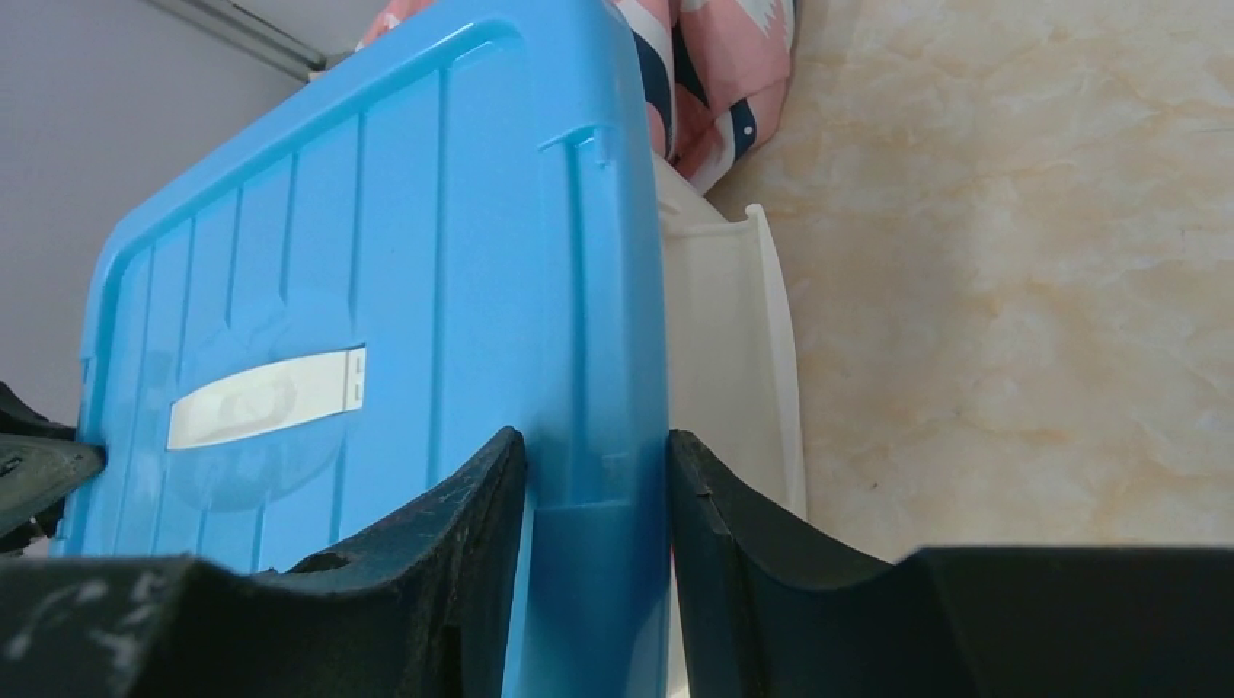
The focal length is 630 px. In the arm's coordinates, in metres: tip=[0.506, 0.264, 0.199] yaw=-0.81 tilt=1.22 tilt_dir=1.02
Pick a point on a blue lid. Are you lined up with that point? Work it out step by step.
Blue lid: at (414, 224)
Spot straight below the gripper: (600, 439)
Gap right in the image ~ -0.061 m
Gap up in the image ~ 0.068 m
Image right, in the arm's axes = (cos(yaw), sin(yaw)) = (cos(-0.81), sin(-0.81)) = (0.689, -0.724)
Image up, in the arm's axes = (-sin(yaw), cos(yaw)) = (0.724, 0.689)
Move = gap right * image right + gap up * image up = -0.061 * (0.689, -0.724) + 0.068 * (0.724, 0.689) = (0.007, 0.091) m
New position = tip + move = (0.506, 0.264) + (0.007, 0.091) = (0.513, 0.355) m
Distance to move = sqrt(0.007**2 + 0.091**2) = 0.091 m
Lined up (within 0.02 m)? 0.091 >= 0.02, so no
